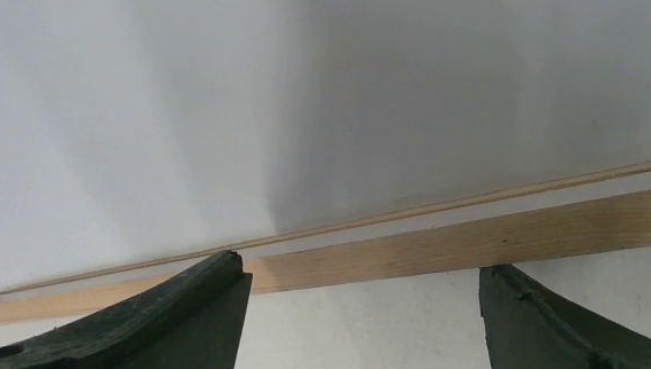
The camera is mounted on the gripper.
farthest of the point at <63, 154> and the point at <294, 16>: The point at <63, 154>
the point at <635, 0>/the point at <57, 5> farther from lens: The point at <57, 5>
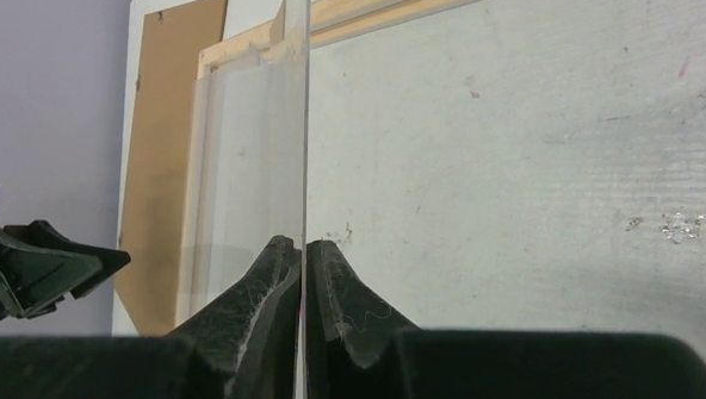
farthest of the point at <379, 17> and the point at <644, 256>: The point at <379, 17>
the point at <450, 39>/the point at <688, 299> farther from lens: The point at <450, 39>
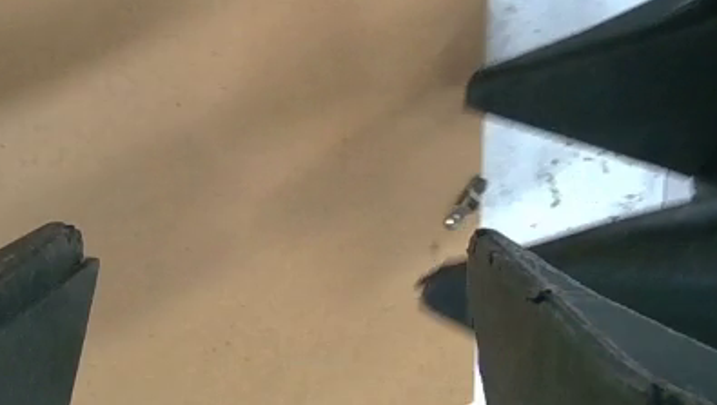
farthest of the point at <614, 33> and the point at <621, 177>: The point at <621, 177>
the point at <227, 6>/the point at <507, 149> farther from lens: The point at <507, 149>
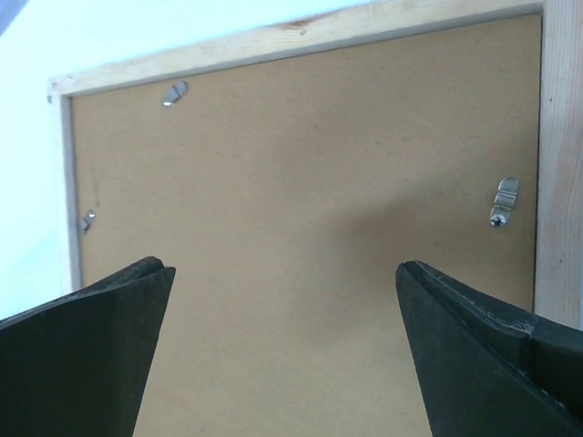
farthest of the point at <193, 117> and the point at <577, 207>: The point at <193, 117>
the point at <27, 362>/the point at <569, 74> farther from lens: The point at <569, 74>
